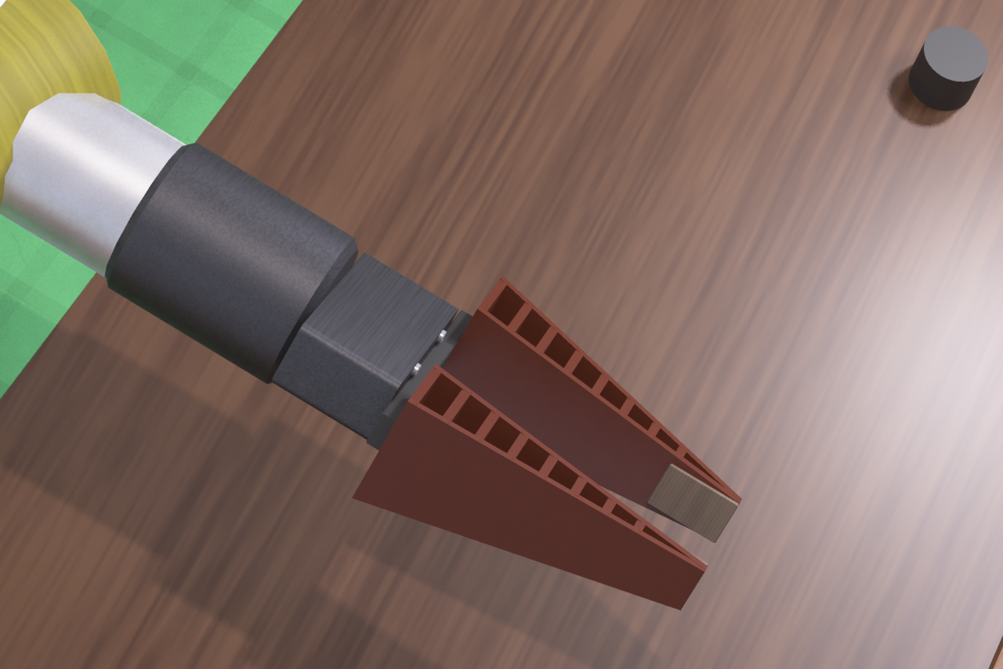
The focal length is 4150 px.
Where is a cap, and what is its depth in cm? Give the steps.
Pixel: (948, 68)
Endpoints: (928, 106), (968, 30)
Size in the image = sqrt((968 - 928)^2 + (106 - 30)^2) = 86 px
Real size ≈ 3.6 cm
Distance = focal length * real size / size in the image = 4150 * 3.6 / 86 = 173.7 cm
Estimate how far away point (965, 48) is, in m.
1.74
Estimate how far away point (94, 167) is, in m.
1.41
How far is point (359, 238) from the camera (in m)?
1.66
